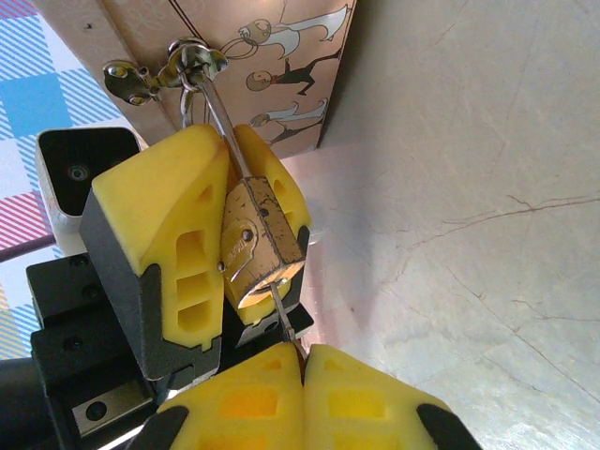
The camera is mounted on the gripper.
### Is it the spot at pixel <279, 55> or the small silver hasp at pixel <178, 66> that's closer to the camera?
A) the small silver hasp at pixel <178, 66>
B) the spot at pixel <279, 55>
A)

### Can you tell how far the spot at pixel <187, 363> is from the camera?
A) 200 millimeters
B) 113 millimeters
B)

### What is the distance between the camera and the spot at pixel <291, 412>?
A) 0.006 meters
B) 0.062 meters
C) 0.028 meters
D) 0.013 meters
B)

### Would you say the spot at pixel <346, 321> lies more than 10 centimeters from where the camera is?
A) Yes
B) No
A)

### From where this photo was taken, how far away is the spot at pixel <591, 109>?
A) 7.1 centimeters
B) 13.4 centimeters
A)

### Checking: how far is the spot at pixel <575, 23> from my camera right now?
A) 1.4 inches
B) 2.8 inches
B)

